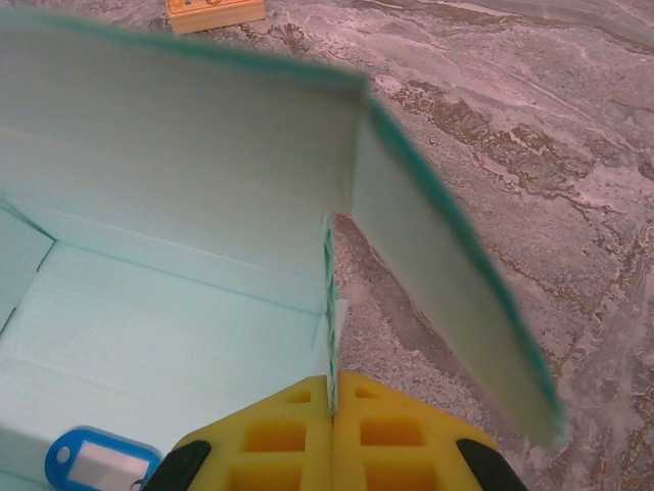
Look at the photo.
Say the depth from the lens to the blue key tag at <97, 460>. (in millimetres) 163 mm from the camera.
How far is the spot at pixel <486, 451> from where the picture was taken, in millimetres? 60 mm or so.
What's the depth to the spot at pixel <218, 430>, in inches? Around 2.7 in.
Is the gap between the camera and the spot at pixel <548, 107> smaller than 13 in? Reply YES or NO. YES.
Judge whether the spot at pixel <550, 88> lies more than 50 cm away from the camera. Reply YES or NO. NO.
